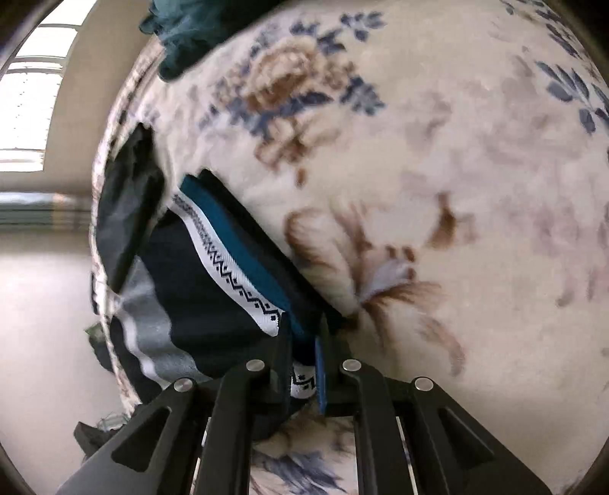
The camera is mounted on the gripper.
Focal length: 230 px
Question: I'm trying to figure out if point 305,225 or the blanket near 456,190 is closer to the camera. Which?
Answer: Looks like the blanket near 456,190.

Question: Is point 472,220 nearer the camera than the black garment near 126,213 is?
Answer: yes

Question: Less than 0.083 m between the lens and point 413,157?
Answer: no

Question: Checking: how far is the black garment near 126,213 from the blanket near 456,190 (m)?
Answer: roughly 0.500 m

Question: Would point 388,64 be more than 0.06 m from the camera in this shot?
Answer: yes

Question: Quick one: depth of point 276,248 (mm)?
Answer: The camera is 191 mm from point 276,248.

